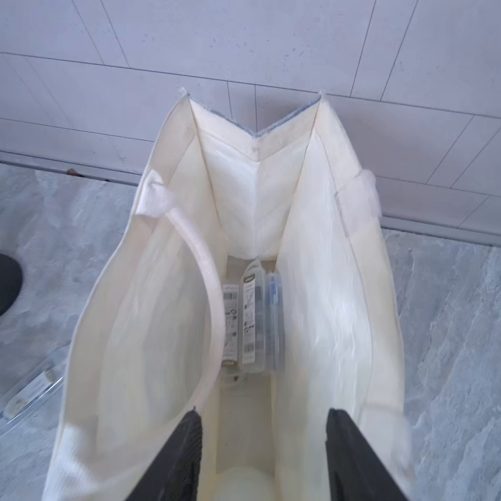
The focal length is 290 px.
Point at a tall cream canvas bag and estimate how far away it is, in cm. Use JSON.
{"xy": [271, 195], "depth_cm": 30.8}
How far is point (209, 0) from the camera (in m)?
0.302
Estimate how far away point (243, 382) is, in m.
0.404
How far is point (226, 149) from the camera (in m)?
0.261
